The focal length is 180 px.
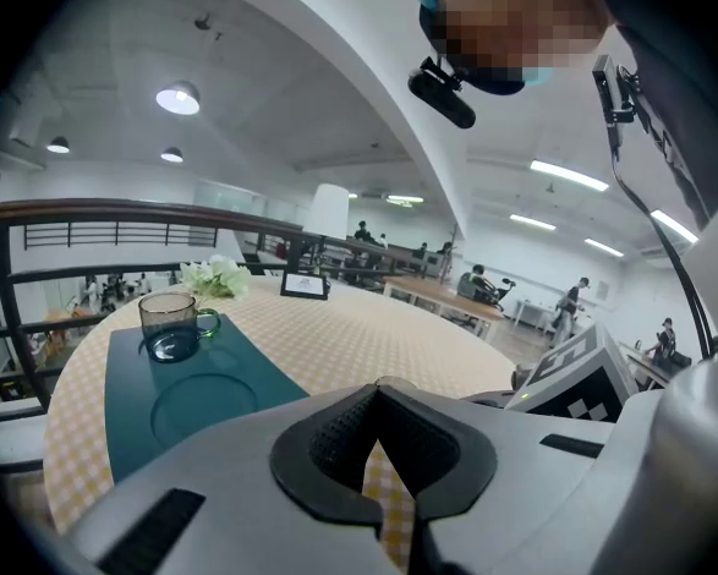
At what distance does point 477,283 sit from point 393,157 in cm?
335.4

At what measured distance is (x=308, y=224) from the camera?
585 mm

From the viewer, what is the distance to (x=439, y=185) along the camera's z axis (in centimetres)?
223.4

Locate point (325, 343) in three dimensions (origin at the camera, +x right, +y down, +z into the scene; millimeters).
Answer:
(-64, 107, 342)

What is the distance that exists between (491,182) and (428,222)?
199.6cm

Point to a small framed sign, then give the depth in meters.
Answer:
(303, 286), 0.581 meters

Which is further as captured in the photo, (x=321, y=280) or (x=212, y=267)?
(x=321, y=280)

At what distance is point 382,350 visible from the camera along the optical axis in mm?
358

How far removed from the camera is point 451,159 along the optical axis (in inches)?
91.34

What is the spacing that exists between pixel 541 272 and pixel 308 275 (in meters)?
6.392

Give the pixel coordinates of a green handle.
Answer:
(218, 324)

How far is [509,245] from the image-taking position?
4.414m

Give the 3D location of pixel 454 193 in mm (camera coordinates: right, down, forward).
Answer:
(1689, -1701, 2859)

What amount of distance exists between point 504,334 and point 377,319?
4218 mm

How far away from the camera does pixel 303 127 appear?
2.896 meters

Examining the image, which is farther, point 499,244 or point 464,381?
point 499,244

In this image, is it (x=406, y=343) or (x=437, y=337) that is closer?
(x=406, y=343)

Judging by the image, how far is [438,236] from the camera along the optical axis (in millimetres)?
4934

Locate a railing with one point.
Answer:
(100, 215)

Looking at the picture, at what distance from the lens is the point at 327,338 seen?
362 mm

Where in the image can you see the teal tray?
(209, 399)
